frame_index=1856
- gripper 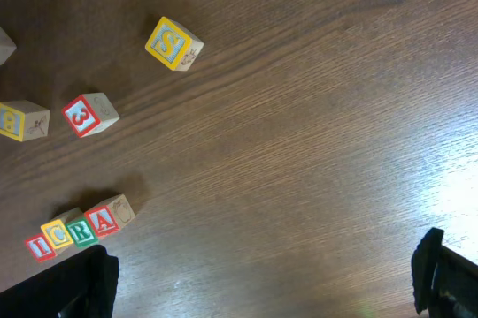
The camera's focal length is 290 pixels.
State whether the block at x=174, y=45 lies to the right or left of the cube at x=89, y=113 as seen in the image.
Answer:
Right.
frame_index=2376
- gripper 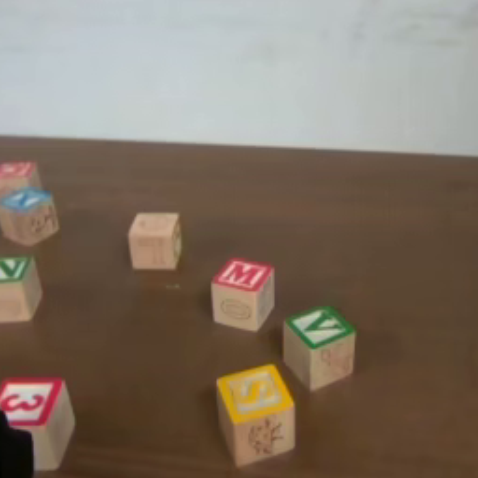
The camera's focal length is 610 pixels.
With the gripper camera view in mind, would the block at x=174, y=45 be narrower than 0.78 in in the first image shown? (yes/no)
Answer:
No.
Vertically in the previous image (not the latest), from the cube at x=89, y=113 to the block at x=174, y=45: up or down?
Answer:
Up.
